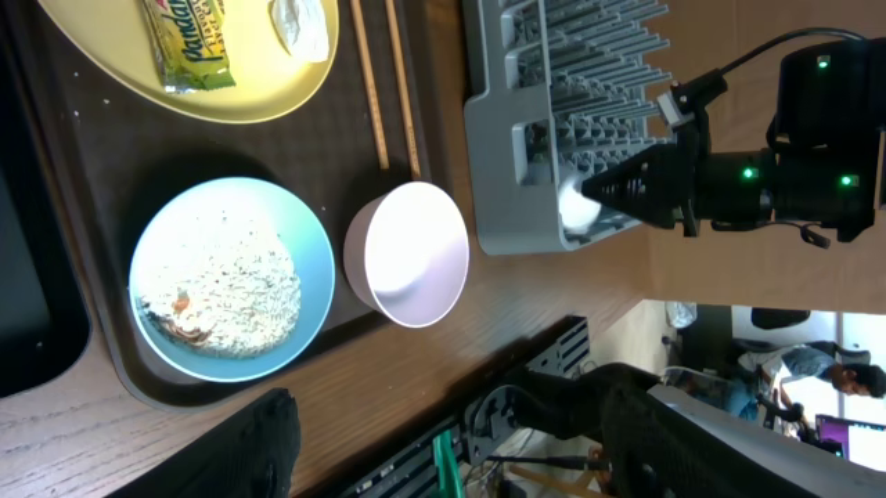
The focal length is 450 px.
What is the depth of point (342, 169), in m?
0.37
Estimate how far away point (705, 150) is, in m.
0.37
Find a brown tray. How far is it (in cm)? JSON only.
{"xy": [130, 151], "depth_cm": 25.8}
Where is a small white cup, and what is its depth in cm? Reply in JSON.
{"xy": [407, 251], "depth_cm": 41.5}
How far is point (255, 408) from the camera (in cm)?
8.0
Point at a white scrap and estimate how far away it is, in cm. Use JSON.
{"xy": [306, 35], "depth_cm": 31.7}
